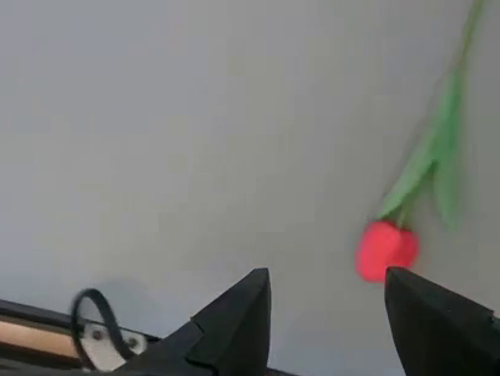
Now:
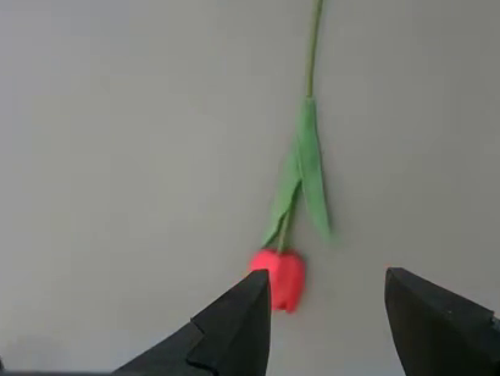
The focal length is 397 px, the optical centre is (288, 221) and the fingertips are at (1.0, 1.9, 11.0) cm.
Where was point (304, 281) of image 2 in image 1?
[415, 255]
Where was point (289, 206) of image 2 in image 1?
[418, 183]
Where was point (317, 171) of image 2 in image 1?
[454, 154]
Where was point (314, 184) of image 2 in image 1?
[448, 166]
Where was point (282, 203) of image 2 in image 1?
[411, 178]
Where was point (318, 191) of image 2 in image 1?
[451, 172]
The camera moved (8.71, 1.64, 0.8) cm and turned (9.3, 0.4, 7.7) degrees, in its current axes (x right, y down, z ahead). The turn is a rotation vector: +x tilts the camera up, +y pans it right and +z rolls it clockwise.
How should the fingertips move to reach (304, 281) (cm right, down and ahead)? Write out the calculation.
In image 1: (415, 255)
Lens distortion: small
With the camera's turn undone = (415, 255) rotated by (-9.3, -0.4, -7.7) degrees = (423, 303)
Disparity in x = 423 - 304 = 119 px
Pixels from centre = 423 - 288 = 135 px
Depth = (focal length * move right - pixels from centre * move ahead) / disparity = (397 * 8.71 - 135 * 0.8) / 119 = (3457.87 - 108) / 119 = 3349.87 / 119 = 28.2 cm
Right of the camera = (x - centre x) * depth / focal length = (304 - 288) * 28.2 / 397 = 1.1 cm
Down from the camera = (y - centre y) * depth / focal length = (281 - 221) * 28.2 / 397 = 4.3 cm
From the fingertips = (right, down, depth) - fingertips = (1.1, 4.3, 28.2) - (1.0, 1.9, 11.0) = (0.1, 2.4, 17.2) cm
Between the fingers? no
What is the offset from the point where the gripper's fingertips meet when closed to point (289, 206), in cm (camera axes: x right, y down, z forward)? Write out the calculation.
In image 1: (418, 183)
Lens distortion: small
With the camera's turn undone = (418, 183) rotated by (-9.3, -0.4, -7.7) degrees = (412, 231)
Disparity in x = 412 - 289 = 123 px
Pixels from centre = 412 - 288 = 124 px
Depth = (focal length * move right - pixels from centre * move ahead) / disparity = (397 * 8.71 - 124 * 0.8) / 123 = (3457.87 - 99.2) / 123 = 3358.67 / 123 = 27.3 cm
Right of the camera = (x - centre x) * depth / focal length = (289 - 288) * 27.3 / 397 = 0.1 cm
Down from the camera = (y - centre y) * depth / focal length = (206 - 221) * 27.3 / 397 = -1.0 cm
From the fingertips = (right, down, depth) - fingertips = (0.1, -1.0, 27.3) - (1.0, 1.9, 11.0) = (-0.9, -2.9, 16.3) cm
Between the fingers? no
